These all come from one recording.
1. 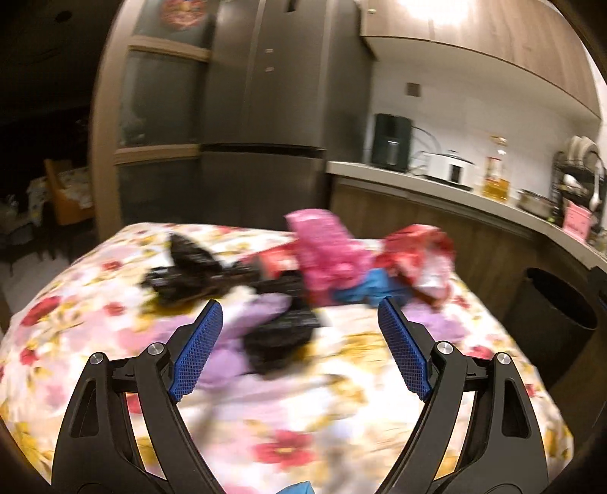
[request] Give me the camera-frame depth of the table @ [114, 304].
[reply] 20.3 cm
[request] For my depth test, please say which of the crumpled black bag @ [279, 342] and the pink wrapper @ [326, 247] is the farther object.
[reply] the pink wrapper
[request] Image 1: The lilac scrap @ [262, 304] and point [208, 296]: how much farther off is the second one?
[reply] 10.0 cm
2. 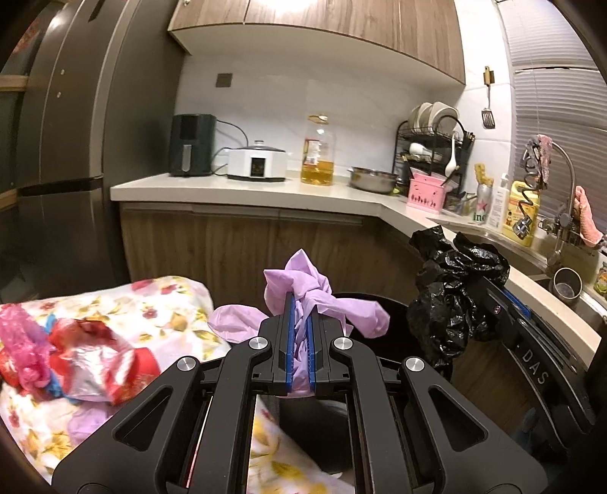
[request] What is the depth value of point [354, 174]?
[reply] 111.5 cm
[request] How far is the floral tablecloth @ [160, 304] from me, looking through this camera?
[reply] 36.5 cm
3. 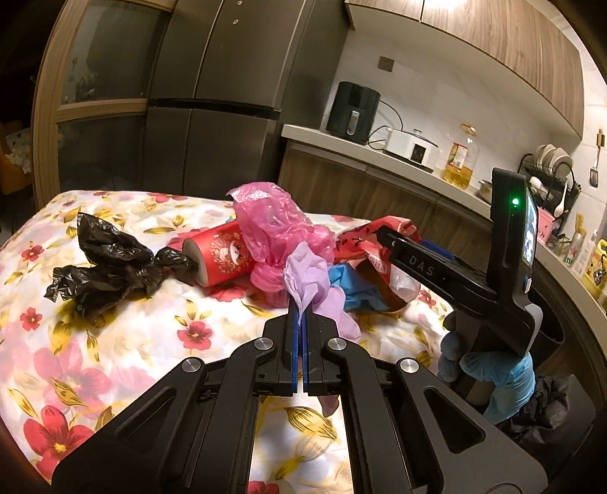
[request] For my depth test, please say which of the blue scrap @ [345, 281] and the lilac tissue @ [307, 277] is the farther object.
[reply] the blue scrap
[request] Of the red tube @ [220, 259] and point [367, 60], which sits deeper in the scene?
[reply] point [367, 60]
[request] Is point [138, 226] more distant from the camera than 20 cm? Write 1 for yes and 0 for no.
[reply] 1
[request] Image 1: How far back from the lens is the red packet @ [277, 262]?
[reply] 28.1 cm
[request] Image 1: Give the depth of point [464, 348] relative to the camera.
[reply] 21.7 cm
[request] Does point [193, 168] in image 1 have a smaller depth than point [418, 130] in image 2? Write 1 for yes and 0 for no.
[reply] 0
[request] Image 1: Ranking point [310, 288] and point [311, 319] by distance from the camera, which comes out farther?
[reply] point [310, 288]
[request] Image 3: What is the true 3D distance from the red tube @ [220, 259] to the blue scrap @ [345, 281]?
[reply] 12.2 cm
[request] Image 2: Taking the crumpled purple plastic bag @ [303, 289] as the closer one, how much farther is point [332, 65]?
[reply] 91.7 cm
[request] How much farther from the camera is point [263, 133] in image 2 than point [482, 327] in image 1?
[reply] 88.4 cm
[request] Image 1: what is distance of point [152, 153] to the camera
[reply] 90.6 cm
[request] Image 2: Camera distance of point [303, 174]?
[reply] 106.0 cm
